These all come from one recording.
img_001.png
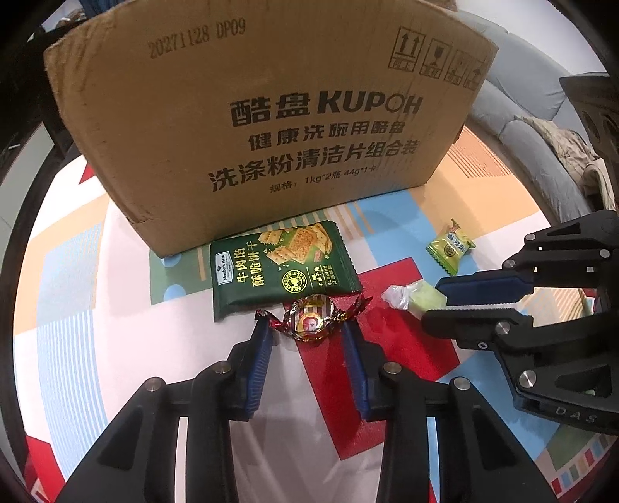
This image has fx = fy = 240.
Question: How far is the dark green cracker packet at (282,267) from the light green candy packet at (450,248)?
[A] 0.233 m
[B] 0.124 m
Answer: B

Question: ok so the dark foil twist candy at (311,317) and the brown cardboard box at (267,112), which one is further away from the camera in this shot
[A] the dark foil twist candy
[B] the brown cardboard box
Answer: A

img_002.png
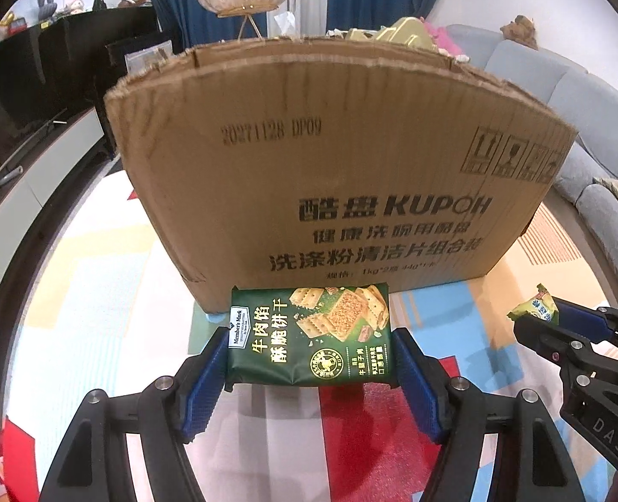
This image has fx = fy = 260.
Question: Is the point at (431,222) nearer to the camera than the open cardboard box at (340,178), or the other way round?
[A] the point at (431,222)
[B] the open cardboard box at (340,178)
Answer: B

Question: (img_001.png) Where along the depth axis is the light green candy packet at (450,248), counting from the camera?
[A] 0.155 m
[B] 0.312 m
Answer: A

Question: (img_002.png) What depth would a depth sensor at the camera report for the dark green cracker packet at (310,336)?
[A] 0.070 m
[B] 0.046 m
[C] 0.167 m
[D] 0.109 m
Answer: D

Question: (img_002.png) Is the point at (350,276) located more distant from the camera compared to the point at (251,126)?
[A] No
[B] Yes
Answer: B

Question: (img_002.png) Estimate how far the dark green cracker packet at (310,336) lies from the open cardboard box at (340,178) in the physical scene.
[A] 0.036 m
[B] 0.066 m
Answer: B

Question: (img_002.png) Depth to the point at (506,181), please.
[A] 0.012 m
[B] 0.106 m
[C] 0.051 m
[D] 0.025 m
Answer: B

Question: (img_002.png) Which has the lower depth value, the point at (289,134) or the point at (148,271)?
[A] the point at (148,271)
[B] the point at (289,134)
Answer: B

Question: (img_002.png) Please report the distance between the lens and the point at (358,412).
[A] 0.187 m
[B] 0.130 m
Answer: B

